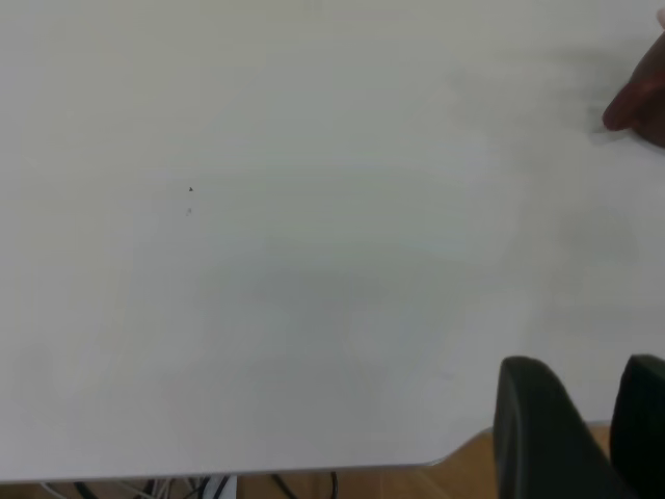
Operator: 100 cm — is the cup at (642, 103) closer than that to the camera?
Robot: yes
Operator: From where this photo was taken, how far away is the spot at (198, 228), in cm?
Robot: roughly 54.0 cm
Operator: What's the depth to the spot at (303, 149), in cm?
Robot: roughly 57.5 cm
Operator: What depth would a depth sensor at the camera report for the spot at (230, 199), in cm?
Robot: roughly 55.2 cm
Operator: Which one's further back, the spot at (187, 440) or the spot at (587, 185)?
Robot: the spot at (587, 185)
Operator: i need the depth for the spot at (42, 251)
I need it in cm.
Robot: roughly 53.1 cm
Operator: What distance separates the spot at (537, 126) from the camera, in cm?
Robot: roughly 58.3 cm
